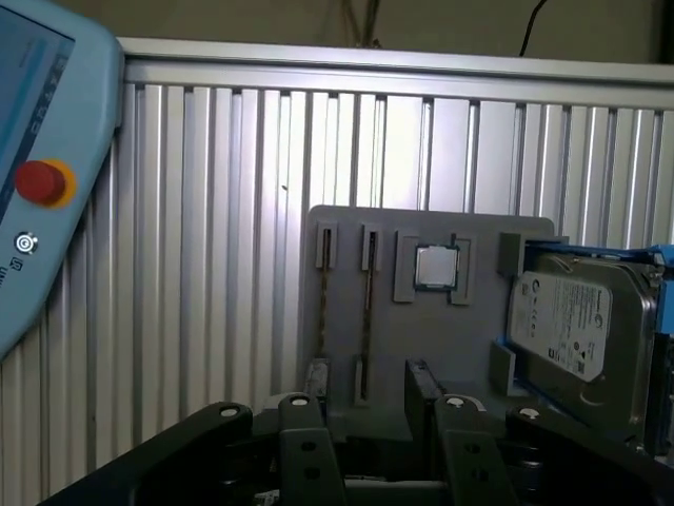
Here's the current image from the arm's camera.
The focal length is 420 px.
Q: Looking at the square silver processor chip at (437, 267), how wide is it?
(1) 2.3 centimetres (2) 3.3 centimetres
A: 2
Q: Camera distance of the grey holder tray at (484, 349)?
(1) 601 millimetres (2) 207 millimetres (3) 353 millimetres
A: 3
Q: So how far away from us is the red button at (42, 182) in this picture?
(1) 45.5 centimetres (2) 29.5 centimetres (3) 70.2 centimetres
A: 2
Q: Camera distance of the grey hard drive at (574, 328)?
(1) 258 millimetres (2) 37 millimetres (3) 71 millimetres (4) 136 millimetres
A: 1
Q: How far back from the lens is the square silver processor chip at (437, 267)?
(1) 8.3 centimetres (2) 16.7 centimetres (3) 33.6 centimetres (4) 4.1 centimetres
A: 3
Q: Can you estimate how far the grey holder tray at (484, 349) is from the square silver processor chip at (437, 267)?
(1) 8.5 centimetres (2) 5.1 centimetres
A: 1
